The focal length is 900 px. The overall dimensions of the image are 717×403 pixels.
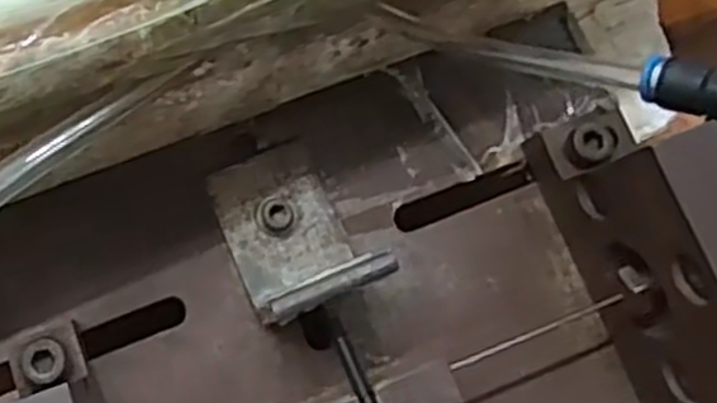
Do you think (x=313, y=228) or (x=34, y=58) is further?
(x=313, y=228)

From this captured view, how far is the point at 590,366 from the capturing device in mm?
301

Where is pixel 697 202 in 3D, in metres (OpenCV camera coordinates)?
(0.084, -0.001, 0.238)

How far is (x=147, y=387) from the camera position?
10.64 inches

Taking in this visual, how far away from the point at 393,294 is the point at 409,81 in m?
0.07

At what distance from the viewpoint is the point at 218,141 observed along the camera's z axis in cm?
28.8

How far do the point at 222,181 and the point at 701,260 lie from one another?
0.14 meters

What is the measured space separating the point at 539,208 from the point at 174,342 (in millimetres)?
125

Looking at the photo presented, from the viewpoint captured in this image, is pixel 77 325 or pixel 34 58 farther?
pixel 77 325

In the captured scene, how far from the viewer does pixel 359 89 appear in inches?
11.84

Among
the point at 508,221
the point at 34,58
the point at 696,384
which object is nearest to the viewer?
the point at 34,58

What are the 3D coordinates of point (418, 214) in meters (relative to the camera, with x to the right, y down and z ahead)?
(0.019, 0.004, 0.297)

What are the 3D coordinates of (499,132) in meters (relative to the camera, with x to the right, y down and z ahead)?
(0.046, -0.024, 0.306)

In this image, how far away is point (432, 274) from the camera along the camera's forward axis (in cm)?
29.4

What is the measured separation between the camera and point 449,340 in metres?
0.29

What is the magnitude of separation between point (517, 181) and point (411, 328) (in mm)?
61

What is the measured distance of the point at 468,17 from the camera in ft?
1.08

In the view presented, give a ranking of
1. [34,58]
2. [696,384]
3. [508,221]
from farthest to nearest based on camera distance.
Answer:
[508,221] > [696,384] > [34,58]

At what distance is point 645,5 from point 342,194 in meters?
0.14

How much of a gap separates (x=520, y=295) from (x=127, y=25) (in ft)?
0.52

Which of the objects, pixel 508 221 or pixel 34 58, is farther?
pixel 508 221

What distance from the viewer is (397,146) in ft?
0.98

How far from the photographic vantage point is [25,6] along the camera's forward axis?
19.0cm
